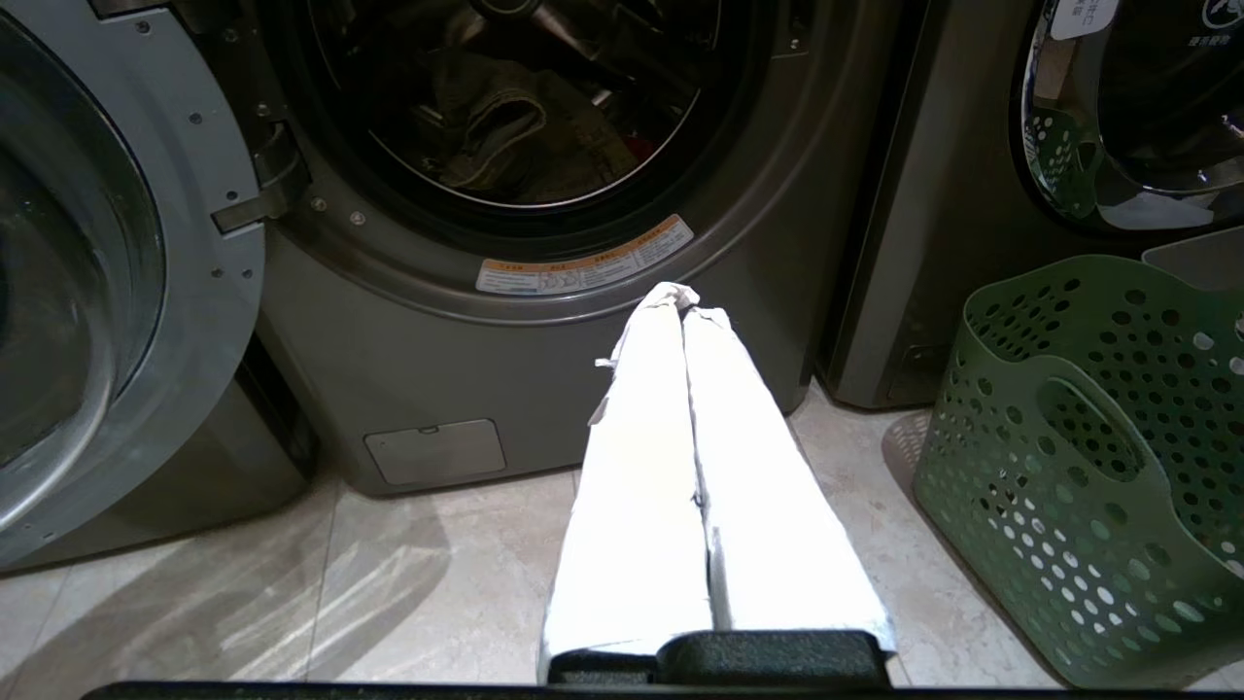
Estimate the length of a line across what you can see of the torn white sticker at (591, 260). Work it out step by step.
Actual size ≈ 24.6 cm
Opposite edges: (477, 288), (693, 237)
Size in the image = sqrt((693 - 477)^2 + (288 - 237)^2) = 222 px
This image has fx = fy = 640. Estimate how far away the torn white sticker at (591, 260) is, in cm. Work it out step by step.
Depth = focal length * actual size / size in the image = 640 * 24.6 / 222 = 70.9 cm
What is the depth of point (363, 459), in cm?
81.1
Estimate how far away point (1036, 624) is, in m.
0.681
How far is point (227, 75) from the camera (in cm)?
51.7
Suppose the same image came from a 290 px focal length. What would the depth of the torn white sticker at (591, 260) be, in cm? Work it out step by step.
Depth = focal length * actual size / size in the image = 290 * 24.6 / 222 = 32.1 cm
